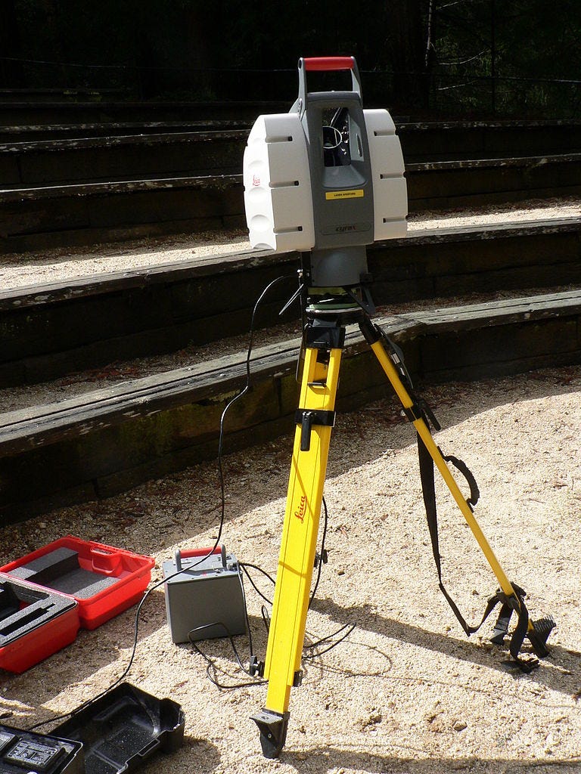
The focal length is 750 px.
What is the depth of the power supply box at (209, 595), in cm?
188.5
